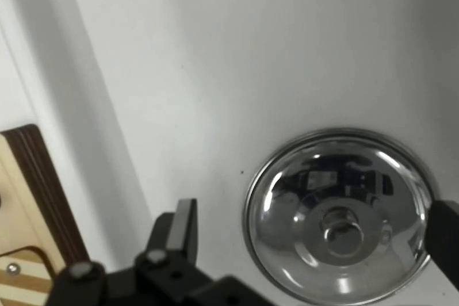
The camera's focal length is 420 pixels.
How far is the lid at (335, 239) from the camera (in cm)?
21.8
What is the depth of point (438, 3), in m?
0.18
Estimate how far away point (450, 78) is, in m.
0.19
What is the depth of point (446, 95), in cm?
19.0
